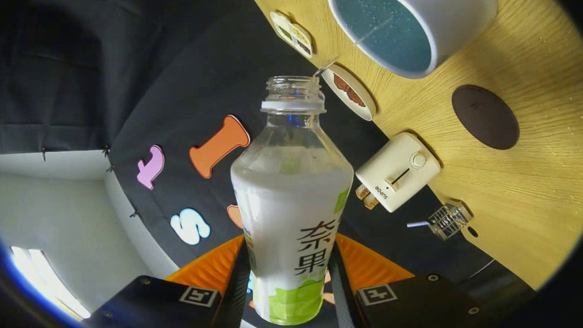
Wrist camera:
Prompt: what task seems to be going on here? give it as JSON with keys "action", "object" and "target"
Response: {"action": "pour", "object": "bottle", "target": "white cup"}

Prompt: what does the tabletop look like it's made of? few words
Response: light wood or wood-look laminate

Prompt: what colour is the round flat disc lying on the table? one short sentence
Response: The disc is dark brown.

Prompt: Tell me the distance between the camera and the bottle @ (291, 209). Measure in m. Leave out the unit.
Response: 0.090

